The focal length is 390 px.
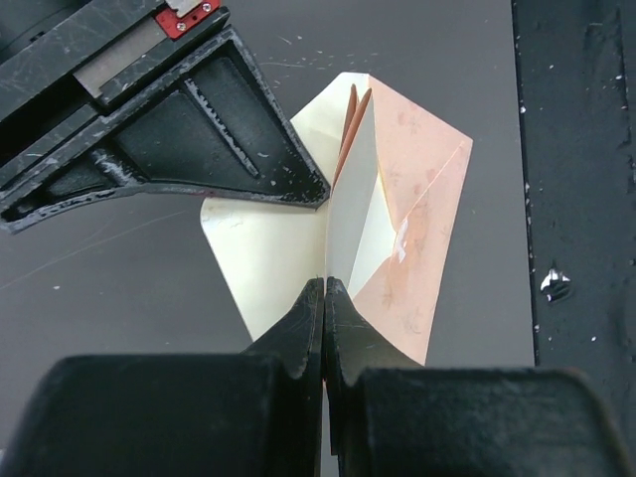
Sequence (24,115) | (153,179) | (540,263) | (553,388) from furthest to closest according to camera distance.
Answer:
(540,263) → (153,179) → (24,115) → (553,388)

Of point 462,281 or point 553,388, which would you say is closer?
point 553,388

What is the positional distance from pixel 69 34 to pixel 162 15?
26 mm

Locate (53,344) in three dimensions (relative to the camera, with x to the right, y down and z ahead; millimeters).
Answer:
(-251, 98, 357)

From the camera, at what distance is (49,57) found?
0.341 feet

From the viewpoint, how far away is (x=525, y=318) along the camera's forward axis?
0.844 ft

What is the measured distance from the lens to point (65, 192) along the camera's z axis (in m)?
0.131

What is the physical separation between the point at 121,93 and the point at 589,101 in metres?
0.276

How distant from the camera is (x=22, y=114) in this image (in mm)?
115

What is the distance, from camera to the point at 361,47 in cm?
29.8

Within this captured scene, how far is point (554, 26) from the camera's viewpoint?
10.30 inches

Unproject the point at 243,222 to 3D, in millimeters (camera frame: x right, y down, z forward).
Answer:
(-35, -7, 170)

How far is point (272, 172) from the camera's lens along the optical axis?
163mm

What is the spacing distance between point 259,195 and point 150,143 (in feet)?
0.150

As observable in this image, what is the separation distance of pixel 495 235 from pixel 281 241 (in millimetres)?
164

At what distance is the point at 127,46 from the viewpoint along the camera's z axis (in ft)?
0.369

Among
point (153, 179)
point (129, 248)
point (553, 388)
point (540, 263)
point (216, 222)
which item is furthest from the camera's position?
point (129, 248)

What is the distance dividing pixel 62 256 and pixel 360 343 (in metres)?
0.375

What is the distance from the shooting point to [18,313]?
1.214ft

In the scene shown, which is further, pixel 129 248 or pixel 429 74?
pixel 129 248

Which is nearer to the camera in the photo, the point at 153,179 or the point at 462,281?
the point at 153,179

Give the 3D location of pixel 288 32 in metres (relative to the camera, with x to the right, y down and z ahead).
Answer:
(-0.028, -0.169, 0.315)

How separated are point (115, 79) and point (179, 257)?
0.232 metres
